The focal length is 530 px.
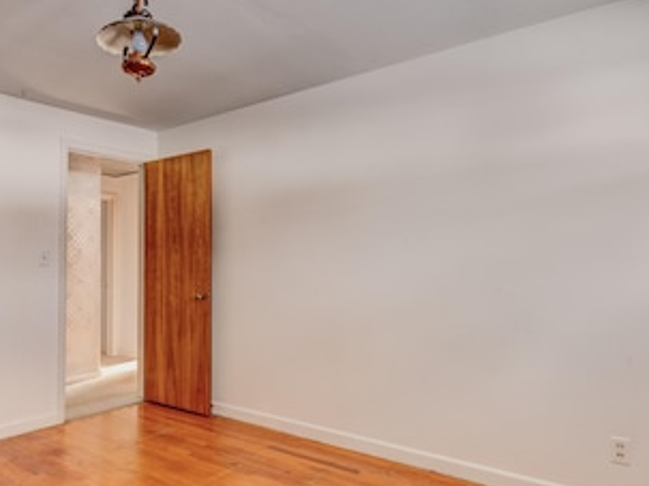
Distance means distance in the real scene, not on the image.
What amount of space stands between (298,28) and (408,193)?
1.13m

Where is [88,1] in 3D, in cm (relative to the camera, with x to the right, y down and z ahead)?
(-106, -108, 225)

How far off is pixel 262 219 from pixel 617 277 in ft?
7.03

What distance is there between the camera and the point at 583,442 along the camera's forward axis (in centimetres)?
273

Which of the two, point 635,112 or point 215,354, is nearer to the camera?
point 635,112

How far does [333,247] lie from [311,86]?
109cm

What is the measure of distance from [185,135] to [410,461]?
2945 millimetres

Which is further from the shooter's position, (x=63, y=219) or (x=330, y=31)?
(x=63, y=219)

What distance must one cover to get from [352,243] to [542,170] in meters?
1.11

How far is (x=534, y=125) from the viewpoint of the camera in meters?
2.93

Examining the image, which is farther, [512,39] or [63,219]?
[63,219]

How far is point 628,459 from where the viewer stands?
104 inches

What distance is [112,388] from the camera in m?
4.66

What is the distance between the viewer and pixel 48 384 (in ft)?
11.4

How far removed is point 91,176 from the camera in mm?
5269

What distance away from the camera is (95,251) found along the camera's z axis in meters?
5.34

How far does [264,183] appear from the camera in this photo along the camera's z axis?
3865 mm

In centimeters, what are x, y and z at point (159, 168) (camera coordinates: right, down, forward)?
(-141, -63, 428)

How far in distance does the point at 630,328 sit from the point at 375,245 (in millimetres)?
1313

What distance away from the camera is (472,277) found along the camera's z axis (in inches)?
120

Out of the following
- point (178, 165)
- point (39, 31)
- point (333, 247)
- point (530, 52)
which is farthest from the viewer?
point (178, 165)

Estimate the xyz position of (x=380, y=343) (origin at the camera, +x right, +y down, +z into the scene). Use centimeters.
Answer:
(30, 62, 332)

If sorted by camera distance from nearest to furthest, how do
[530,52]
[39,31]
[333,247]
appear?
[39,31], [530,52], [333,247]
